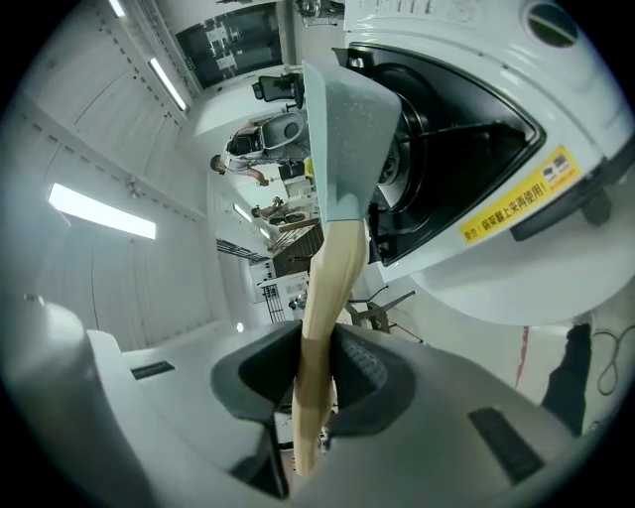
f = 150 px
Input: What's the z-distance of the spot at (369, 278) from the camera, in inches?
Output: 87.2in
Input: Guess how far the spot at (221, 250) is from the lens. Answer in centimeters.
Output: 467.4cm
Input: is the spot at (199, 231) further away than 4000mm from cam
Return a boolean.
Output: false
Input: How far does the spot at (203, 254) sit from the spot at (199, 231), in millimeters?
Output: 471mm
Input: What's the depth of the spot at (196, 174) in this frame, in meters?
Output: 2.505m
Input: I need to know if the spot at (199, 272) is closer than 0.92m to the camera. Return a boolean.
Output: false
